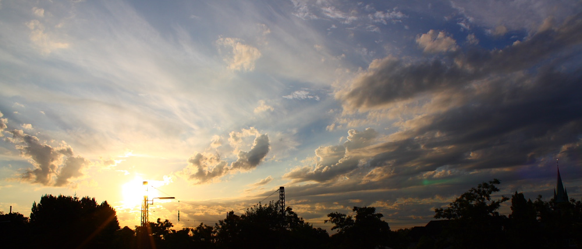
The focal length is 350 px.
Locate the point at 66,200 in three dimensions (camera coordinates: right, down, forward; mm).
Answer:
(-46550, 15758, 73438)

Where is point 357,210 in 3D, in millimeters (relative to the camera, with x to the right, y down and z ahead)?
(8784, 11316, 46656)

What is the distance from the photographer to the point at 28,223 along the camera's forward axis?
75312 mm

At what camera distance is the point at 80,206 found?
7681 centimetres

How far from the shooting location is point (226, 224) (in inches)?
2554

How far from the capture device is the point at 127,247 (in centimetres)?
7950

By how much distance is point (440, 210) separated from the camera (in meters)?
36.8

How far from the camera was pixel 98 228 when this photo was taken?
245 feet

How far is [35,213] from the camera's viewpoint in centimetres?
7662

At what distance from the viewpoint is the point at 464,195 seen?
119 ft

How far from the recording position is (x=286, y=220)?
251 feet

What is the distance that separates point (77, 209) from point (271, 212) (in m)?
40.8

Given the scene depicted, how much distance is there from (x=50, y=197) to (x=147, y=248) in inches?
1931

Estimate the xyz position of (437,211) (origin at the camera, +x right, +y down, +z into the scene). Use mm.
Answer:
(15262, 9072, 36906)
